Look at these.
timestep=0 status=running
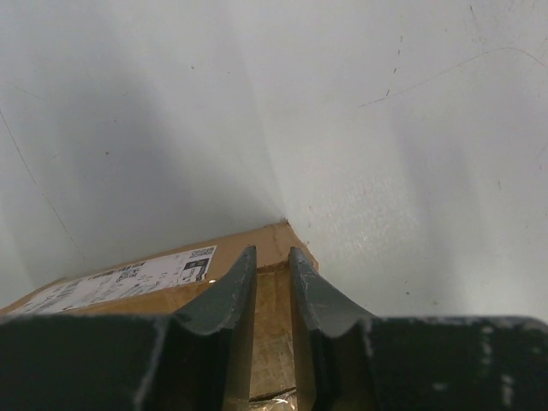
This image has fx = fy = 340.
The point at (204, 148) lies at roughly 267 mm from the camera.
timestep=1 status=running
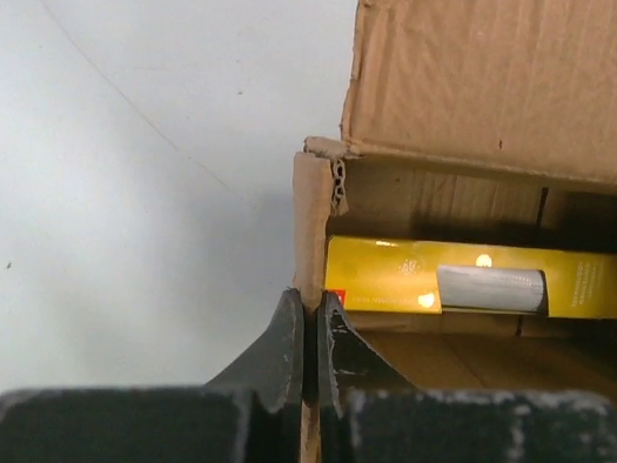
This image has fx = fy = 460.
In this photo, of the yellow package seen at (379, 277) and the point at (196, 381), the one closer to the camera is the yellow package seen at (379, 277).
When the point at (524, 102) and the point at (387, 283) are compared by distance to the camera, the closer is the point at (524, 102).
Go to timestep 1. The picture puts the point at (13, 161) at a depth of 331 mm.
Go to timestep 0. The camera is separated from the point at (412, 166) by 275 mm.
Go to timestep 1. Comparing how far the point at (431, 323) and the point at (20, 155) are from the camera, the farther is the point at (20, 155).
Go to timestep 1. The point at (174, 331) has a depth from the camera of 308 mm.
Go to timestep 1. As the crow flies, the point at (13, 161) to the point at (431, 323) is 309 mm.
